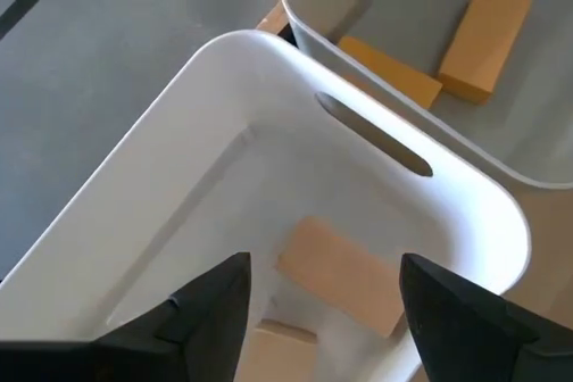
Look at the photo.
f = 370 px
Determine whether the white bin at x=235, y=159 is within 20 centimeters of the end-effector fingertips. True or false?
true

